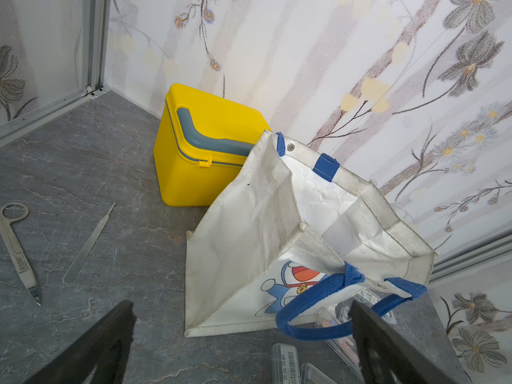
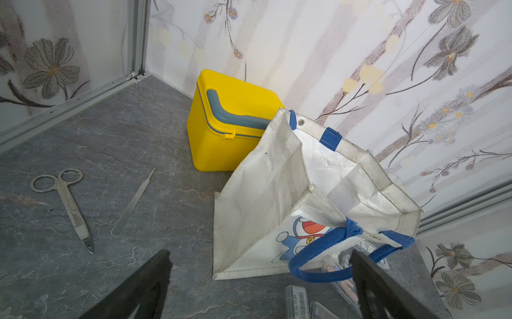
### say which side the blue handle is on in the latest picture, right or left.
right

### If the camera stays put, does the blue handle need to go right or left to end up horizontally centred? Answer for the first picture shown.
left

